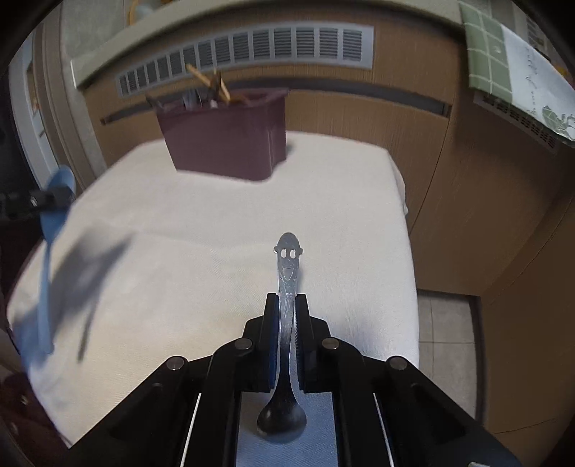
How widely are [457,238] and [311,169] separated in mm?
427

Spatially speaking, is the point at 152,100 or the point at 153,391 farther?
the point at 152,100

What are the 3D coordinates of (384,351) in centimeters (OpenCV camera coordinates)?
(7.1, 7.7, 13.4)

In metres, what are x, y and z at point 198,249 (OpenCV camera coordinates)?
(-0.086, 0.006, 0.204)

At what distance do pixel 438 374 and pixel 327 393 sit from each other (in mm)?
683

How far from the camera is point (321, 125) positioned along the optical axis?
1.172 ft

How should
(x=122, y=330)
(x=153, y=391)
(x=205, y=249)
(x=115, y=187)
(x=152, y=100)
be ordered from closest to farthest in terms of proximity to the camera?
(x=153, y=391), (x=122, y=330), (x=205, y=249), (x=152, y=100), (x=115, y=187)

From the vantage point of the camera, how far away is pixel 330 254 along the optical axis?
194 mm

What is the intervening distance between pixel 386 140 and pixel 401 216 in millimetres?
197

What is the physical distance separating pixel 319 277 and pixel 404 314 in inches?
3.05

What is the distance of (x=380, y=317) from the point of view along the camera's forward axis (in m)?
0.15

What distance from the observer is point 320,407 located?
0.367 ft

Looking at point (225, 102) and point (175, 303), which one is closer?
point (175, 303)

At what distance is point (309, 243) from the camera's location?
0.20 meters

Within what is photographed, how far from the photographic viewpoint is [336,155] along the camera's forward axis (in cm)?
32.1

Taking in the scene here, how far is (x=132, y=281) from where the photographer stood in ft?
0.59

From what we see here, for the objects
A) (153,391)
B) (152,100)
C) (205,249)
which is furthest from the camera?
(152,100)

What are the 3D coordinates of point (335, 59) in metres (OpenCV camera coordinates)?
(0.079, -0.297, 0.258)

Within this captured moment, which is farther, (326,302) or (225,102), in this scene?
(225,102)

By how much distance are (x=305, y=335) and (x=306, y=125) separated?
14.97 inches

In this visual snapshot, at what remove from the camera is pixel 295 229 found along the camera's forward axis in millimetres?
216

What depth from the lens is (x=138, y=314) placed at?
0.16 m

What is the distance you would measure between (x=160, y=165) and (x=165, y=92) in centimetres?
19.5
